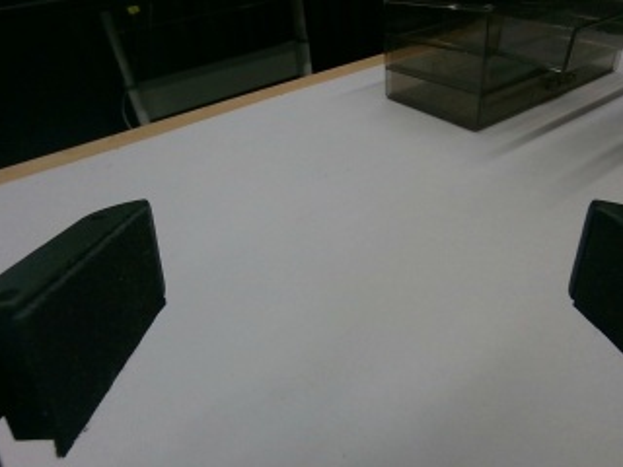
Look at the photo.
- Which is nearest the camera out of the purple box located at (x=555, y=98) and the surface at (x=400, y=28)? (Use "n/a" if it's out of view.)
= n/a
